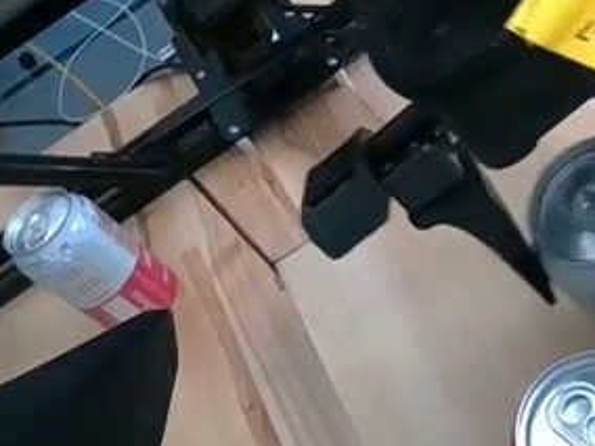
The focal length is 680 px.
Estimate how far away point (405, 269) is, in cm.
42.1
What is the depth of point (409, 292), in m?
0.41
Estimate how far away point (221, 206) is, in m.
0.59
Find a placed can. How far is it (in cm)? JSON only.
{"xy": [72, 250], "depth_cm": 45.3}
